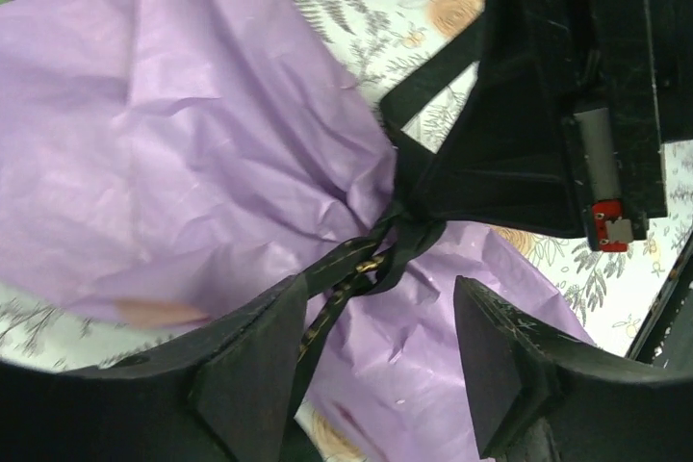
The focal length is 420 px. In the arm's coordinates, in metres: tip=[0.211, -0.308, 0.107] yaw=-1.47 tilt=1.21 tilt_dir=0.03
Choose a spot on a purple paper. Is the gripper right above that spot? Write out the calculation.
Purple paper: pixel (185, 153)
Spot straight below the gripper: (357, 310)
Error right in the image ≈ -0.089 m
Error up in the image ≈ 0.074 m
Image right, in the arm's axes = (cos(yaw), sin(yaw)) = (cos(-1.47), sin(-1.47)) = (0.101, -0.995)
Image up, in the arm's axes = (-sin(yaw), cos(yaw)) = (0.995, 0.101)
Move = error right * image right + error up * image up = -0.089 * (0.101, -0.995) + 0.074 * (0.995, 0.101) = (0.065, 0.096) m
Goal = tip + move = (0.211, -0.308) + (0.065, 0.096) = (0.276, -0.212) m
Distance to move = sqrt(0.065^2 + 0.096^2) = 0.116 m
Lined up (within 0.02 m)? 0.116 >= 0.02, so no
